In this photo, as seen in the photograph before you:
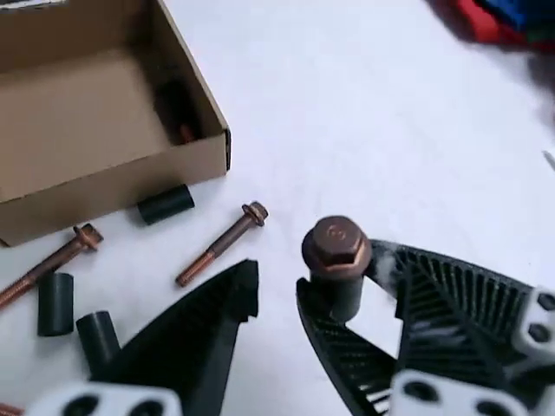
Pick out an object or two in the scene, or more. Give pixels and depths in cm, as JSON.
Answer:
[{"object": "black sleeve", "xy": [344, 299], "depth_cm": 12.9}]

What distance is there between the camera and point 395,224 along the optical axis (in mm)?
286

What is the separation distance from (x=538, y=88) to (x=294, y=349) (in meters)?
0.323

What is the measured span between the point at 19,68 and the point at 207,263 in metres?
0.216

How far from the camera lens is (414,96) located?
34.0 cm

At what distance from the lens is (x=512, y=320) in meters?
0.116

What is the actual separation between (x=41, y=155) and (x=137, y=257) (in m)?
0.103

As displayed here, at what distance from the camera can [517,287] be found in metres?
0.123

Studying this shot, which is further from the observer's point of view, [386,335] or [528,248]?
[528,248]

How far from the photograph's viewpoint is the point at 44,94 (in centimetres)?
29.6

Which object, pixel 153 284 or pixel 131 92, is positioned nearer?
pixel 153 284

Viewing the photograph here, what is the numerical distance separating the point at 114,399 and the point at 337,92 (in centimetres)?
30.6

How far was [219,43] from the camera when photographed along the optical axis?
0.342m

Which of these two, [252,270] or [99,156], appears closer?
[252,270]

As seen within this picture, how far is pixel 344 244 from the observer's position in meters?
0.114

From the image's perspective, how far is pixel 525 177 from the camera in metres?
0.317

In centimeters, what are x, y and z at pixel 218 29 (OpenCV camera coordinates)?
(-5.2, -15.7, 34.9)

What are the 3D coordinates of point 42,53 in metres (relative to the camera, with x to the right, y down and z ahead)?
(-0.181, -0.119, 0.302)
